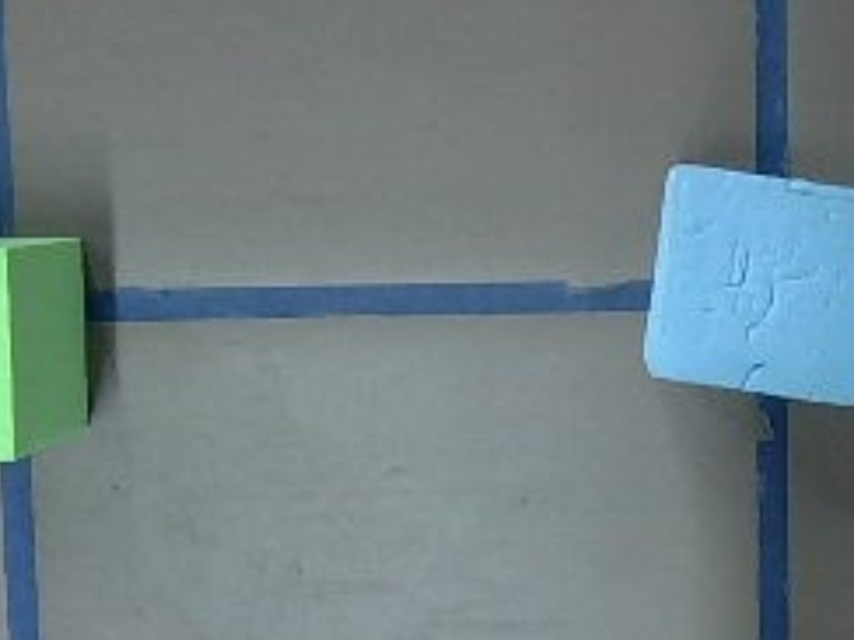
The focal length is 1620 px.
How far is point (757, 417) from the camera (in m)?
0.509
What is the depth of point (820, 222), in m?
0.444
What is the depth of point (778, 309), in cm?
44.6
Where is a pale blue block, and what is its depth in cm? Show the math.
Position in the image: (764, 264)
Edges: (749, 388), (778, 180)
Size in the image = √((778 − 749)² + (388 − 180)²) = 210 px
Real size ≈ 5.8 cm
Distance from the camera = focal length × real size / size in the image = 1620 × 5.8 / 210 = 44.7 cm
